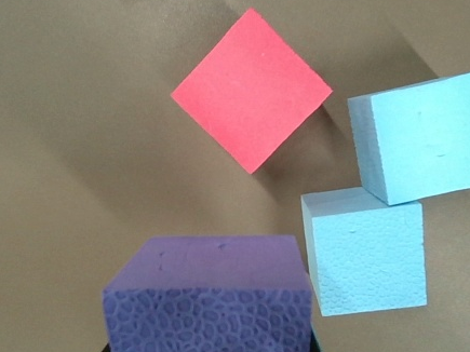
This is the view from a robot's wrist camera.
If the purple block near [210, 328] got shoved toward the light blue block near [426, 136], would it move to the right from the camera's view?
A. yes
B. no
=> A
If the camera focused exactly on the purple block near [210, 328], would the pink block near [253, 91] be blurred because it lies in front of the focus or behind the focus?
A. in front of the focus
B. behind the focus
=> B
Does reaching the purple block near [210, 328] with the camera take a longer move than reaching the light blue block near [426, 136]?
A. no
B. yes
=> A
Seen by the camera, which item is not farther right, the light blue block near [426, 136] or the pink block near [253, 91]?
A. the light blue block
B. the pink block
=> B
